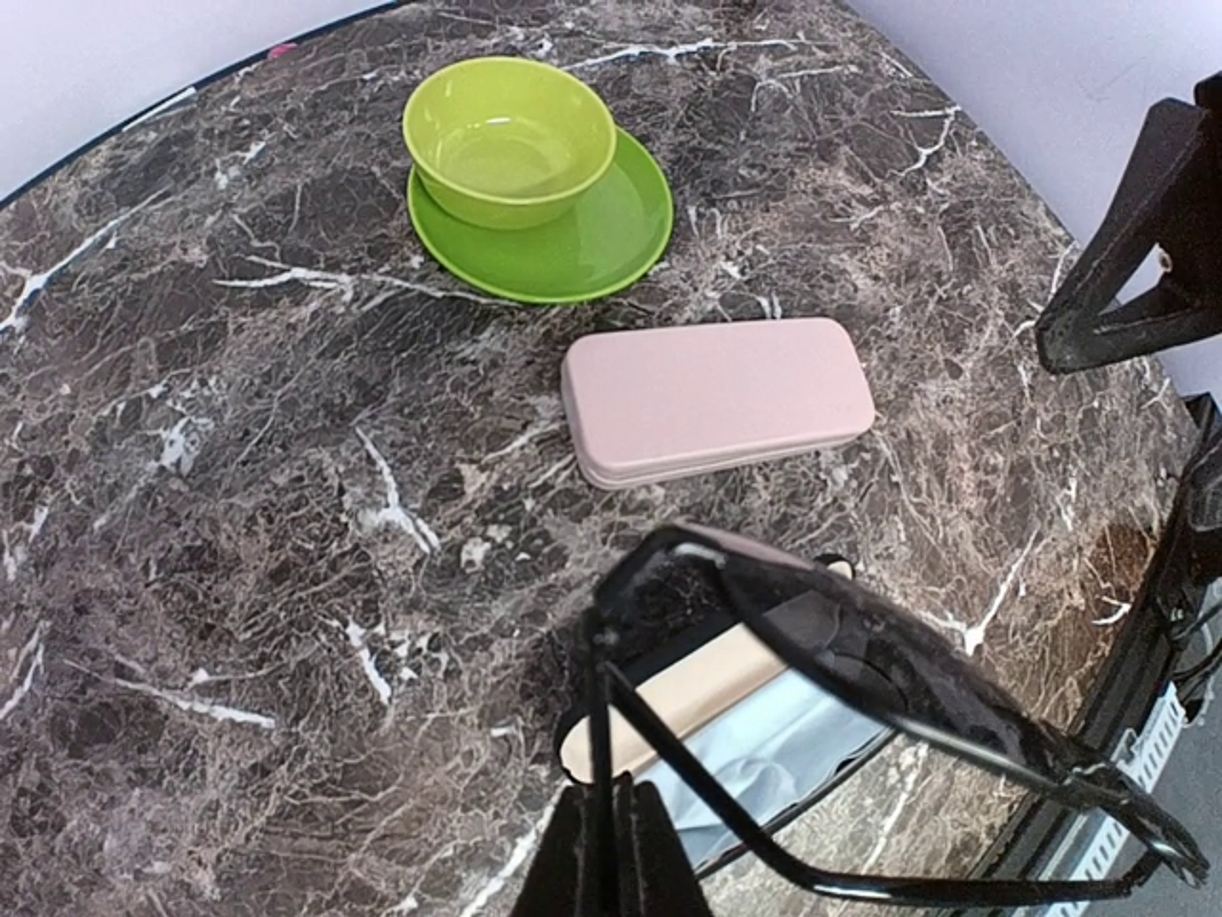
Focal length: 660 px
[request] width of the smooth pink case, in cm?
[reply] My estimate is 7.2 cm.
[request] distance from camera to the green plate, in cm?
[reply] 35.0 cm from the camera.
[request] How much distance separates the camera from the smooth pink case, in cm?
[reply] Somewhere near 30.6 cm.
